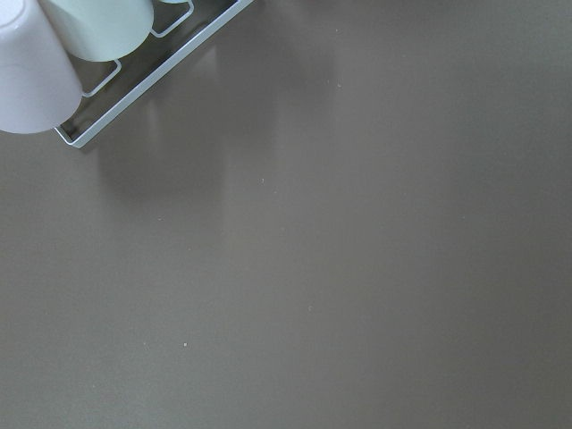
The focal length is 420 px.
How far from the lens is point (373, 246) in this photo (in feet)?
1.22

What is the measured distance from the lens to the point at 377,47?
38.2cm

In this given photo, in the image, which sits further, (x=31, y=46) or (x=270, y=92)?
(x=270, y=92)

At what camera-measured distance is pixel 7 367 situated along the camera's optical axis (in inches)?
15.32

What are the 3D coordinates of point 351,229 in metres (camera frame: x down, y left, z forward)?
(0.011, -0.059, 0.374)

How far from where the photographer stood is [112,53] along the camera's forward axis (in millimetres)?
307

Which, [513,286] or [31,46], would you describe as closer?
[31,46]

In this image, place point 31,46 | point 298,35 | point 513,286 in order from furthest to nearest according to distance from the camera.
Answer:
1. point 298,35
2. point 513,286
3. point 31,46

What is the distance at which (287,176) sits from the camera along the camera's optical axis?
38.1 centimetres

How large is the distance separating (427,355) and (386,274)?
3.05 inches

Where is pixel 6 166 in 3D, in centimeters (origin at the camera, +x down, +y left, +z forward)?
(-4.9, 27.1, 40.2)

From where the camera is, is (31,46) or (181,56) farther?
(181,56)

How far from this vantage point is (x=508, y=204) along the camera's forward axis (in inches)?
14.37

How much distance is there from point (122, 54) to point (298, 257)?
0.22 meters

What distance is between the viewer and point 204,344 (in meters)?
0.38

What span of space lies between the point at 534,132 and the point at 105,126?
39.3 centimetres

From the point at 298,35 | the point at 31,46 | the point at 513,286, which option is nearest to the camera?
the point at 31,46

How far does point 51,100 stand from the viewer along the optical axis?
30.1 cm

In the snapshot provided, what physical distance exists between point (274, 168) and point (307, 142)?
0.04 m

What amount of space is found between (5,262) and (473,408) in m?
0.45

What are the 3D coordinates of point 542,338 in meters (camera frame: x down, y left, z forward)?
(0.104, -0.220, 0.356)

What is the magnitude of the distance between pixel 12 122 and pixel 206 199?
160 mm

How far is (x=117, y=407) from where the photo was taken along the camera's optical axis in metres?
0.38
